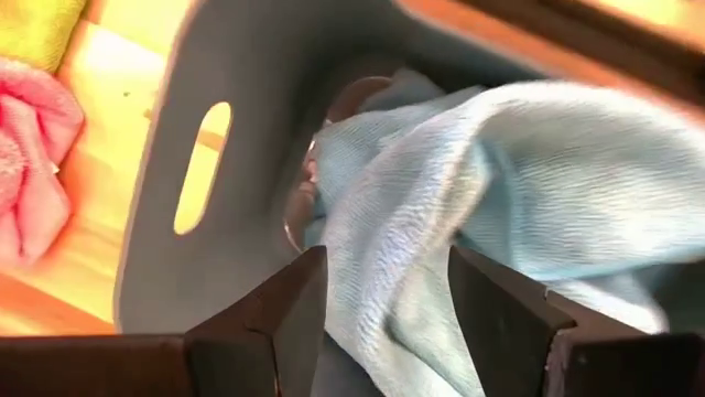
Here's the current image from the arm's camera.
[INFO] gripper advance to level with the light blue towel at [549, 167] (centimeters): 3.7
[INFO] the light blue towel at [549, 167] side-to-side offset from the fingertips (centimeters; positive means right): 6.3
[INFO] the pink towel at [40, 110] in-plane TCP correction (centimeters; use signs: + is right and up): [-22.9, 2.7]
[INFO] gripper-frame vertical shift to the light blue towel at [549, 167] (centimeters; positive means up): 1.9
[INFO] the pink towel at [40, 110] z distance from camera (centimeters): 24.1
